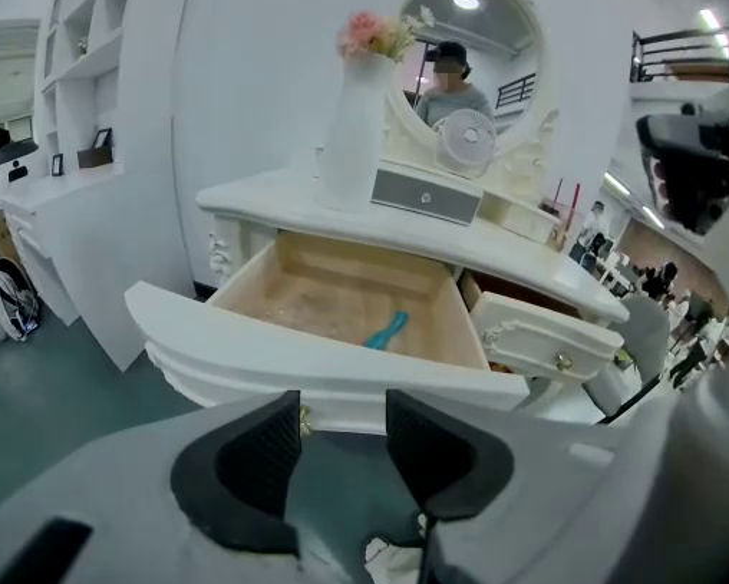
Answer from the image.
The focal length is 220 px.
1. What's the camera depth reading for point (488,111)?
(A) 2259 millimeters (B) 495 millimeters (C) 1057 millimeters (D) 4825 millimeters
B
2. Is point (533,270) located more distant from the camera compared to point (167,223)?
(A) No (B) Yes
A
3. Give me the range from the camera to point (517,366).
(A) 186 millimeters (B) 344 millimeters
B
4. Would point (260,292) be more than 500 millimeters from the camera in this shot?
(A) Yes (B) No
B
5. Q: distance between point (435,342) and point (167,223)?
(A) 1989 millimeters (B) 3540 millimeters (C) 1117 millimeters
C
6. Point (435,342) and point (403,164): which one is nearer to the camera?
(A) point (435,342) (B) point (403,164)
A
